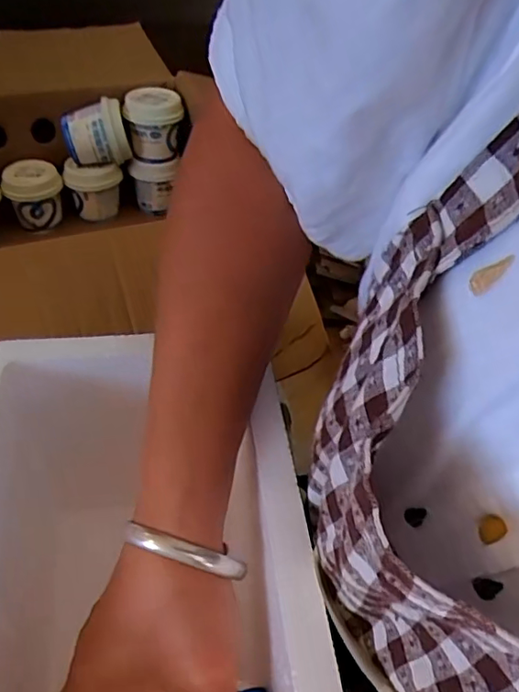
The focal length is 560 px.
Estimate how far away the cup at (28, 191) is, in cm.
68.1
